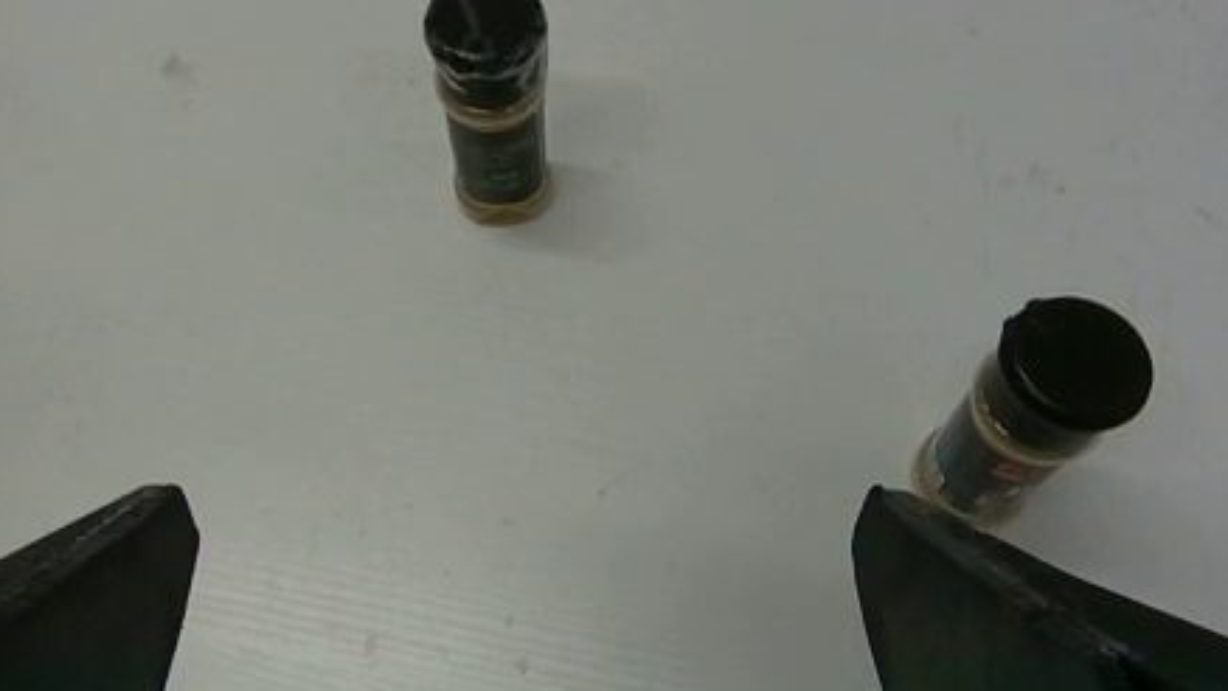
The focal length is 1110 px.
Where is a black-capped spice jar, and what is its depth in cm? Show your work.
Position in the image: (1066, 374)
Endpoints: (986, 358), (1066, 460)
Apparent span = √((1066 - 986)² + (460 - 358)²) = 130 px
Real span ≈ 3.7 cm
Distance from the camera = focal length × real span / apparent span = 1110 × 3.7 / 130 = 31.6 cm
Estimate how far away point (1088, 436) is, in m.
0.300
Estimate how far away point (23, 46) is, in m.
0.501
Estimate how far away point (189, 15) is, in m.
0.504
